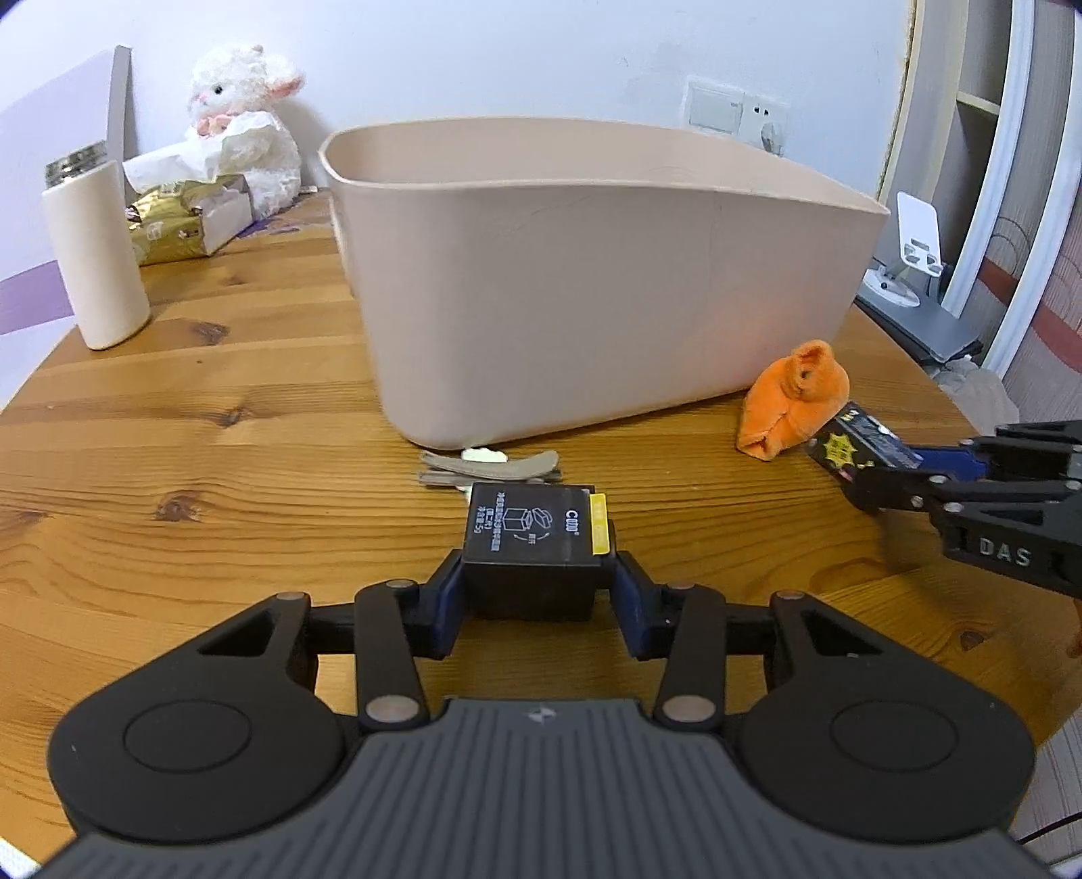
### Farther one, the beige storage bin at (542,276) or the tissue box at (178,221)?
The tissue box.

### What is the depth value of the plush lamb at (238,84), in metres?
Roughly 0.375 metres.

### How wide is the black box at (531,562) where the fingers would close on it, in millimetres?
Roughly 39 millimetres.

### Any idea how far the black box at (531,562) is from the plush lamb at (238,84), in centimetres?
Roughly 59.6 centimetres.

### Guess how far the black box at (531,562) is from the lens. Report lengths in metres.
Roughly 0.131 metres.

